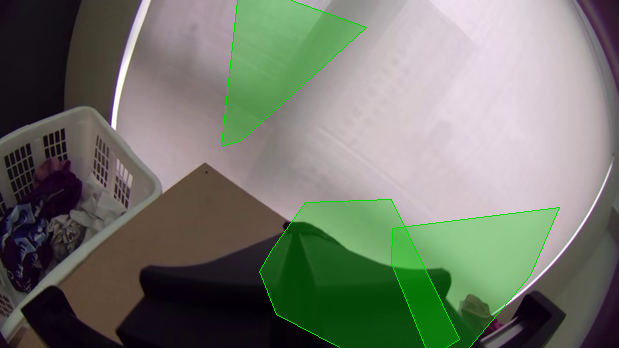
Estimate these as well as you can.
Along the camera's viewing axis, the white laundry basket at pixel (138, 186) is 41.0 centimetres out.
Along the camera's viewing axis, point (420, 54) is 34.2 centimetres out.
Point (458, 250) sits 52.0 centimetres from the camera.
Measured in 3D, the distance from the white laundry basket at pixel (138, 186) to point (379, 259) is 66.2 centimetres.
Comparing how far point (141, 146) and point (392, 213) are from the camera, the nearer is point (392, 213).
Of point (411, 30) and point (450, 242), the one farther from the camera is point (450, 242).
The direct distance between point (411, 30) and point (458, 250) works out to 62.0 centimetres.
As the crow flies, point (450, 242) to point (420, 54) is 51.2 centimetres.
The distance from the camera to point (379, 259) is 58.6 centimetres.
